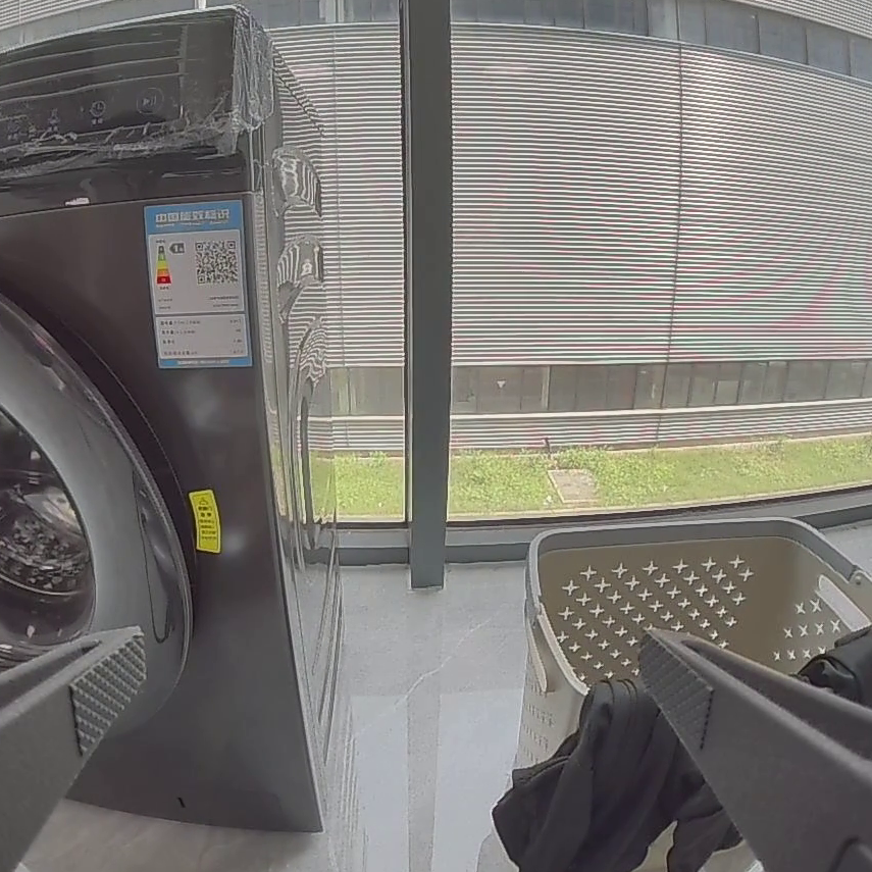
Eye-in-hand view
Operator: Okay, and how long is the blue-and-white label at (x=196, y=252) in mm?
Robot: about 107 millimetres
